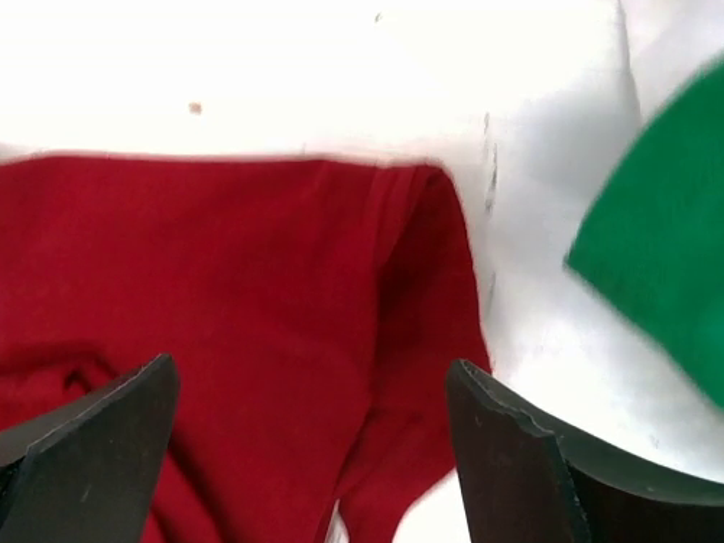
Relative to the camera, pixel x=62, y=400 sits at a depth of 22.8cm.
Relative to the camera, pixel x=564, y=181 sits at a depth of 19.5cm.
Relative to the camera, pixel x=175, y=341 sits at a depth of 22.1cm.
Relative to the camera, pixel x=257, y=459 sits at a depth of 22.3cm.
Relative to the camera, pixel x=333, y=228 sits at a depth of 20.4cm.
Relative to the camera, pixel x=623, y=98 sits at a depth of 18.8cm.
